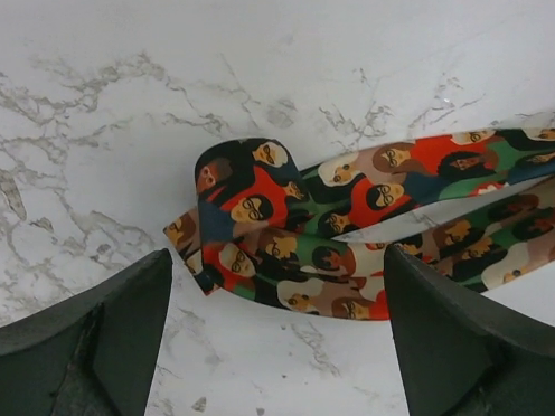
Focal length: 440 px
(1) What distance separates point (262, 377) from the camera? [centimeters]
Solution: About 23.7 centimeters from the camera.
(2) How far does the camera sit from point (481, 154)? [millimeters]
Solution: I'd say 183 millimeters.
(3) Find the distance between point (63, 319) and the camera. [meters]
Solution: 0.088 meters from the camera.
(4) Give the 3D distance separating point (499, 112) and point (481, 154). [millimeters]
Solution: They're about 22 millimeters apart.
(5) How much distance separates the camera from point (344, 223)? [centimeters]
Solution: It's roughly 19.6 centimeters from the lens.
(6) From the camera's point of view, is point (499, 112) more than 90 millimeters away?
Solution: Yes.
